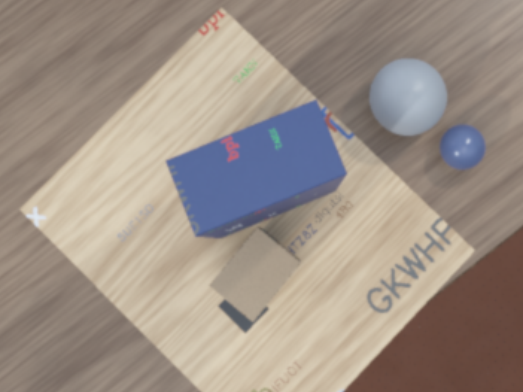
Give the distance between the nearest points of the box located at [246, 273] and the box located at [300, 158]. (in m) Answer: 0.006 meters.
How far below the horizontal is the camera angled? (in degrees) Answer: 87°.
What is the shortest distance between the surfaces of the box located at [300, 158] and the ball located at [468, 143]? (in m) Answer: 0.097 meters.
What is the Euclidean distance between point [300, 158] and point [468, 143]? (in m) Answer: 0.253 meters.
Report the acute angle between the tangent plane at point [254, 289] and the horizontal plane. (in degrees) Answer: 0°.
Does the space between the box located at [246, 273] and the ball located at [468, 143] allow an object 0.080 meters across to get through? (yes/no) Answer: Yes.
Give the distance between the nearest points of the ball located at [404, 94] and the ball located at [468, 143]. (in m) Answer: 0.013 meters.
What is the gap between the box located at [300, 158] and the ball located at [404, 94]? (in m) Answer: 0.054 meters.
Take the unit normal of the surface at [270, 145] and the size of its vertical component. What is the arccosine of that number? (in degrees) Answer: 0°.
